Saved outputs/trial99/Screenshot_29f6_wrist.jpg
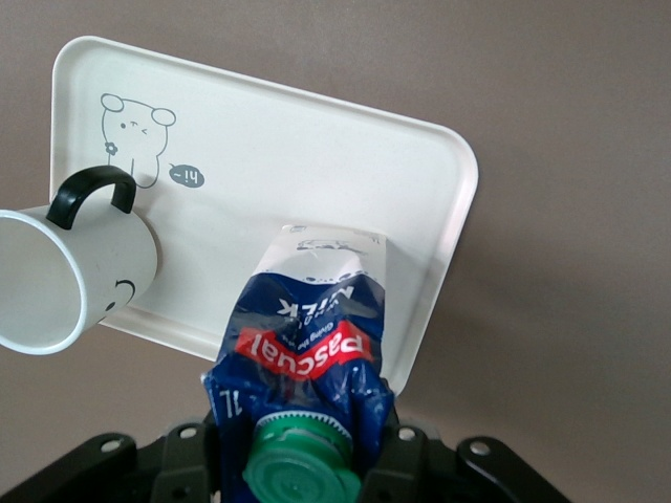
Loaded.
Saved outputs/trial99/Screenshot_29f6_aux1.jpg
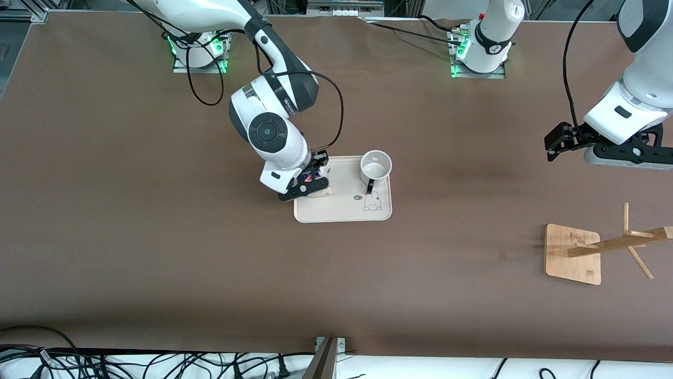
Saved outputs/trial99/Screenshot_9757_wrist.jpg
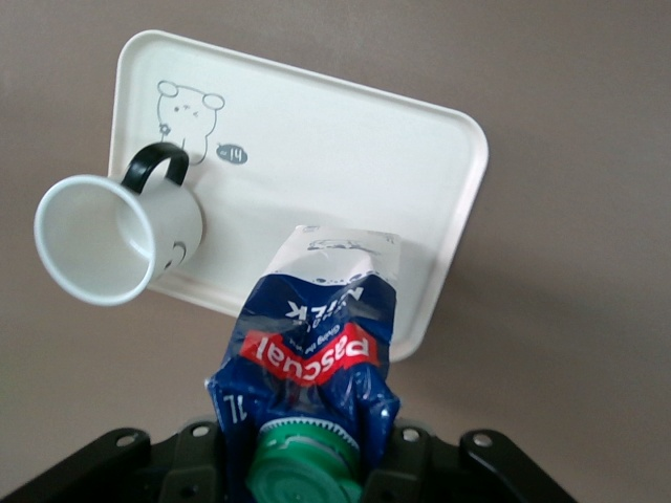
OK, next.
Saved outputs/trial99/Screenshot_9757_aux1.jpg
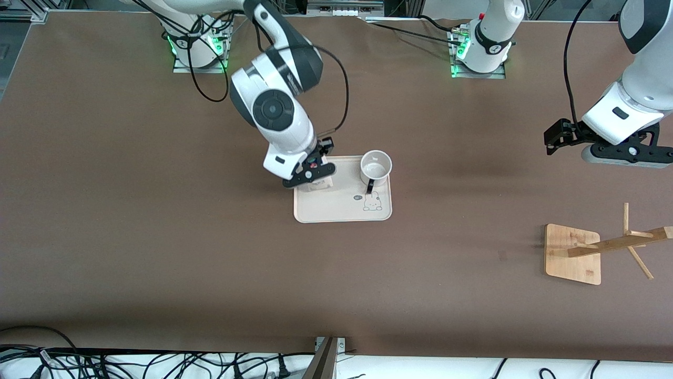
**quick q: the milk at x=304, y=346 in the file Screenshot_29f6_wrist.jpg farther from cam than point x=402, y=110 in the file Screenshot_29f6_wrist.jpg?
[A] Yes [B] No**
B

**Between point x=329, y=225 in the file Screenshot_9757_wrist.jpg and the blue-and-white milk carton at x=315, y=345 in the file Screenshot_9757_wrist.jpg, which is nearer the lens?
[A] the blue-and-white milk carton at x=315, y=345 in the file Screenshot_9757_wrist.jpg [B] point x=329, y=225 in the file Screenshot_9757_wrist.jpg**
A

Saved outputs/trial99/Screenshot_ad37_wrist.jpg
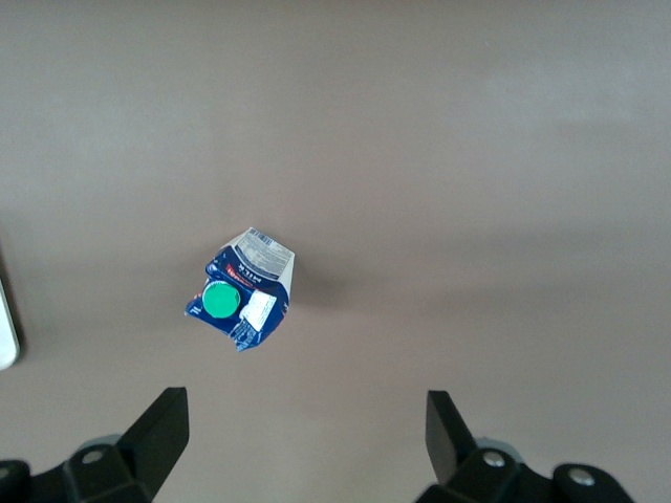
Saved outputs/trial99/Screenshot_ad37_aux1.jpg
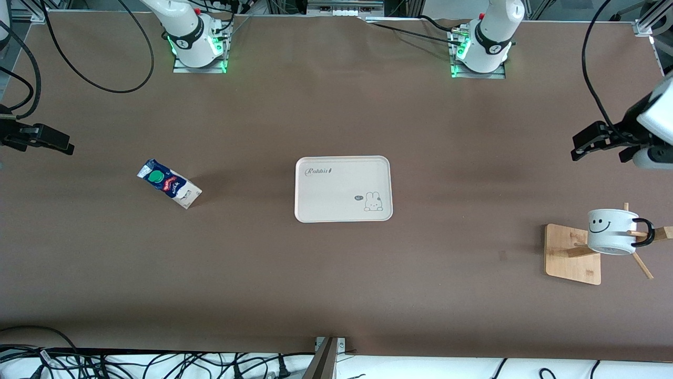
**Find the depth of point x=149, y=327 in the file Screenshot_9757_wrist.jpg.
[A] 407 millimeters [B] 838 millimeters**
A

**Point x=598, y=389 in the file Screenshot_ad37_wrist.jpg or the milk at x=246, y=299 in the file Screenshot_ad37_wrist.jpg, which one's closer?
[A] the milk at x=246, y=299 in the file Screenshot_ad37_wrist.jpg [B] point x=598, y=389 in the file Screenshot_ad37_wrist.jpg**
A

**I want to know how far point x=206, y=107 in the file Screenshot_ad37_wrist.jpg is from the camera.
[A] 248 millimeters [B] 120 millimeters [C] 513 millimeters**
C

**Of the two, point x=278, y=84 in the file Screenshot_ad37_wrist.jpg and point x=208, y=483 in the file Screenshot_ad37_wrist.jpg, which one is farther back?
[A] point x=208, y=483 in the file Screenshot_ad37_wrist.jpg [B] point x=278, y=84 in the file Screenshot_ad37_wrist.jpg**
A

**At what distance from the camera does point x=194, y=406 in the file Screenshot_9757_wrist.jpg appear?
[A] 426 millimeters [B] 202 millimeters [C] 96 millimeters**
A

